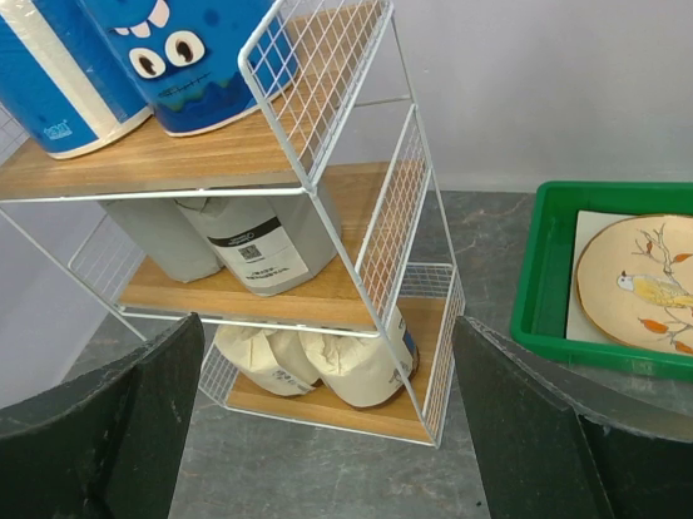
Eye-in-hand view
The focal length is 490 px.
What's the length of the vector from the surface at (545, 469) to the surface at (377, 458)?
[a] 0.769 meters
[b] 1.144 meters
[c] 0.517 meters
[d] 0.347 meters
c
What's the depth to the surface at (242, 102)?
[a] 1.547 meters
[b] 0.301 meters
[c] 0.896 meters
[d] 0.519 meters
b
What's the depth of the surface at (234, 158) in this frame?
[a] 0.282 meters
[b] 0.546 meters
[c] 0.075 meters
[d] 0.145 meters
a
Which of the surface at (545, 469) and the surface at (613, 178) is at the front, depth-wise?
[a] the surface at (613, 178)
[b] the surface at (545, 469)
b
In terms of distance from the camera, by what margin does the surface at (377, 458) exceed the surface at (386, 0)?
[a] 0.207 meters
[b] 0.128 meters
a
